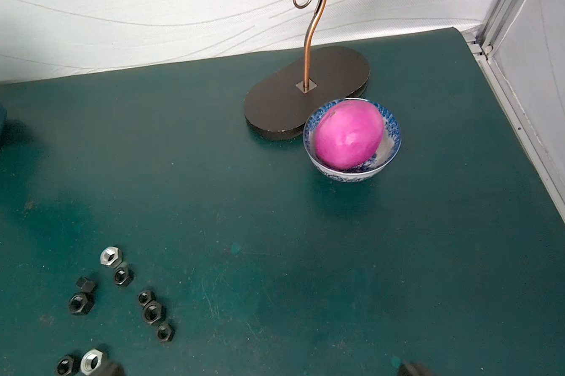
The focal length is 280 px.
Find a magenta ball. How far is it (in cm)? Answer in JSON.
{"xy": [348, 134], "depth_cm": 33.4}
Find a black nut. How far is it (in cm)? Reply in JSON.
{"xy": [152, 311], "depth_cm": 34.0}
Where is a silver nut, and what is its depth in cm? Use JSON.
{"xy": [113, 255], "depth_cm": 38.5}
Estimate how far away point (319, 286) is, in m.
0.332
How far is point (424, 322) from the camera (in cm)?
30.0
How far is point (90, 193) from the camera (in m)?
0.443
